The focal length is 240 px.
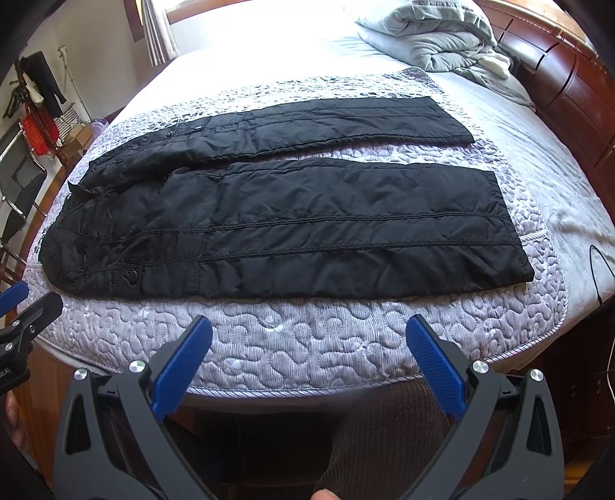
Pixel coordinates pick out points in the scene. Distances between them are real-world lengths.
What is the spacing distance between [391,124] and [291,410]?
482 mm

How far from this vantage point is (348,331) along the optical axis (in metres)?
0.229

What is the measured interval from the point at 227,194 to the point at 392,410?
1.085 ft

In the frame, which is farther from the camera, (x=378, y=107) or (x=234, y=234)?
(x=378, y=107)

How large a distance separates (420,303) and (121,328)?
0.374 meters

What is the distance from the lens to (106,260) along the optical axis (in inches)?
10.49

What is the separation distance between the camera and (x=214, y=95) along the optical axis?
576 millimetres

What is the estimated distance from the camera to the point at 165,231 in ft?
0.907

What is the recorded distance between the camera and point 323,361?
0.216 metres

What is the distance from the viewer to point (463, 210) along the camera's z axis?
26.8 cm

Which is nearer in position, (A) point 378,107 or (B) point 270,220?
(B) point 270,220

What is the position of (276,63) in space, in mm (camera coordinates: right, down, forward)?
(-130, -737, 700)

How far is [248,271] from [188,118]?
51.2 centimetres

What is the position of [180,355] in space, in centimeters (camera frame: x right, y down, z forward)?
(-5.4, 4.4, 8.2)

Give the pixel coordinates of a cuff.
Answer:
(511,227)

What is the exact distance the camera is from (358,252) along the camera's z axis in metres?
0.260

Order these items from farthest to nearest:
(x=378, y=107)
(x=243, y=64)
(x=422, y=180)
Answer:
(x=243, y=64) > (x=378, y=107) > (x=422, y=180)

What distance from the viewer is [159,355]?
0.076m
